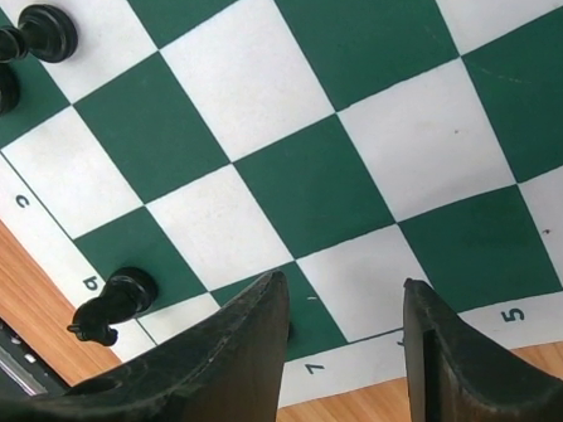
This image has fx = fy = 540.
**Question:** How far back from the lens is pixel (447, 148)? Report lengths in mm.
**Answer:** The depth of pixel (447, 148) is 142 millimeters.

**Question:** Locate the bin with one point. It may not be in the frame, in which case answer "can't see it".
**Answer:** can't see it

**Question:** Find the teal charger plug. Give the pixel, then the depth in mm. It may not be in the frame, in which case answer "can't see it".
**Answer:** can't see it

**Question:** Pixel (499, 265) is how far from the camera? Report lengths in mm.
**Answer:** From where the picture was taken, pixel (499, 265) is about 153 millimeters away.

**Question:** Please report the distance between the lens and the board at (428, 164). Report lengths in mm. It may not be in the frame, in which case answer "can't see it".
**Answer:** The board at (428, 164) appears at a camera distance of 146 millimeters.

